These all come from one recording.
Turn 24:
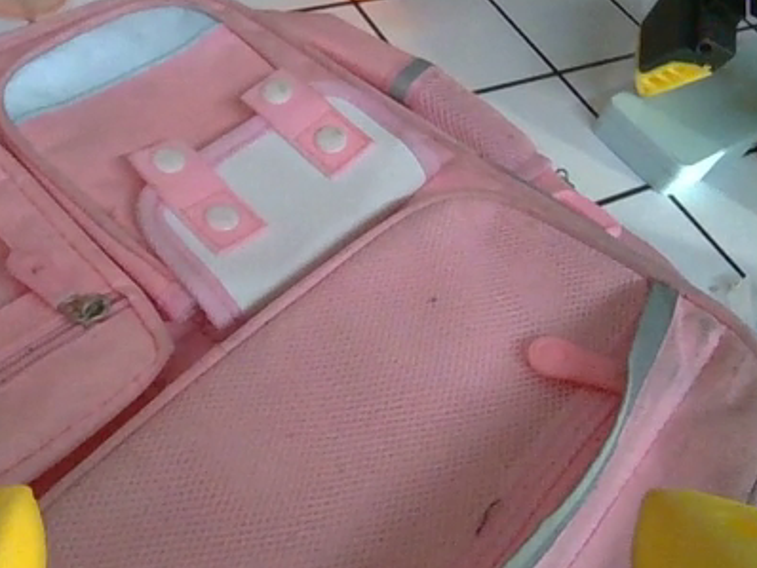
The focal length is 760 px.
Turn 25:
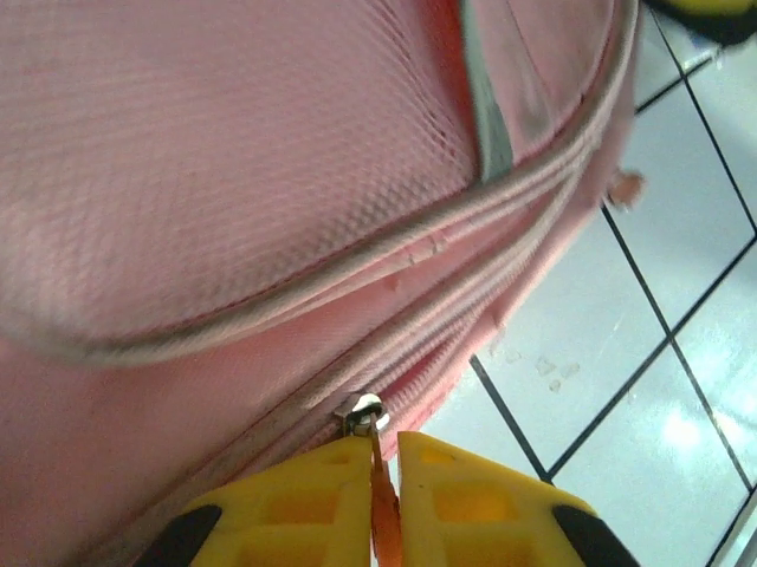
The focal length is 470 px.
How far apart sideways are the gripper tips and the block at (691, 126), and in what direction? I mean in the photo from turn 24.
0.213 m to the right
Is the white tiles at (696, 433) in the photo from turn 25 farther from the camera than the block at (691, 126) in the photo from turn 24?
no
